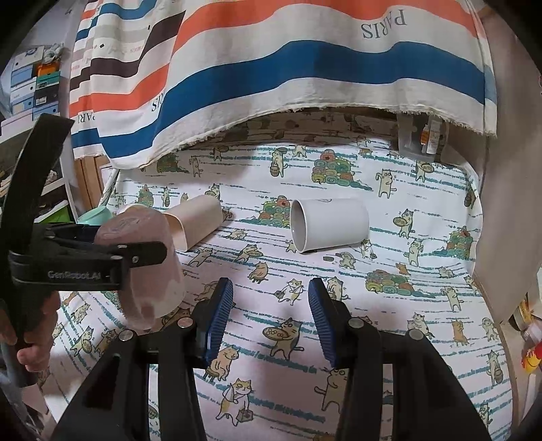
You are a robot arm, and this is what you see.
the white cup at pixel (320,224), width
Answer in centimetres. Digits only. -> 7
